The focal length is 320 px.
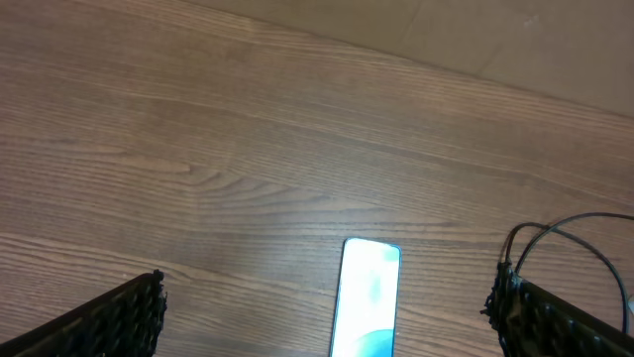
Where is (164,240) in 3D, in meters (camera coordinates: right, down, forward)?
(-0.185, 0.074, 0.388)

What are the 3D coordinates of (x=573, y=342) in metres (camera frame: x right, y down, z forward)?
(0.053, 0.034, 0.067)

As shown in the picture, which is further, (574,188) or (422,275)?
(574,188)

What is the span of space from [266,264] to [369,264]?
5.06 inches

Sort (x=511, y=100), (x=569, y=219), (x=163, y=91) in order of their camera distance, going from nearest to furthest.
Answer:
(x=163, y=91), (x=569, y=219), (x=511, y=100)

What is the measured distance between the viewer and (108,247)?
1.236 feet

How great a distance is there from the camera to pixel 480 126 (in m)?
0.509

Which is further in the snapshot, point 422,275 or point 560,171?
point 560,171

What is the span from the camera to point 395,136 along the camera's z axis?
18.92 inches

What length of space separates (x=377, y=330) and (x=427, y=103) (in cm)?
33.9

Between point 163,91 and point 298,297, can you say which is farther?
point 163,91

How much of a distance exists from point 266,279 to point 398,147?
261 millimetres

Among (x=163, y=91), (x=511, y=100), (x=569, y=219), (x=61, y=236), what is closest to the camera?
(x=61, y=236)

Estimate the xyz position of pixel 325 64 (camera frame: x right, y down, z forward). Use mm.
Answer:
(11, -177, 499)

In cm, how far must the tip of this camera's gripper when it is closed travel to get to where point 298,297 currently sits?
31.8

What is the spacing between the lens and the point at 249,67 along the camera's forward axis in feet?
1.566

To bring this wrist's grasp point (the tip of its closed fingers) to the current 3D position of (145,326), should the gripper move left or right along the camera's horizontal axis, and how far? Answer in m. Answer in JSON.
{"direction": "left", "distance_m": 0.044}

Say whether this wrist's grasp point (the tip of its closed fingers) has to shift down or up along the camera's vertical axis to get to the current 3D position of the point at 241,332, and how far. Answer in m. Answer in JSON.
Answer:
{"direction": "down", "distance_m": 0.144}

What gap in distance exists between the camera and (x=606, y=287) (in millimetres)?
459

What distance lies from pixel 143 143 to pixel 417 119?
0.392 meters

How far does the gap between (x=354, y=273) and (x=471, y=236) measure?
18.0 cm

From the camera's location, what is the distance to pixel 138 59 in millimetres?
455

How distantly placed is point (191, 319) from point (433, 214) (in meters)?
0.338

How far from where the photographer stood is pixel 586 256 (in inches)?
18.45

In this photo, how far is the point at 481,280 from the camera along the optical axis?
1.425ft

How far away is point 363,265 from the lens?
409 millimetres

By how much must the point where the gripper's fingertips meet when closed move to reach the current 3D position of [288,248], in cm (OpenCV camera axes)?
(-3.6, 5.4, 31.3)
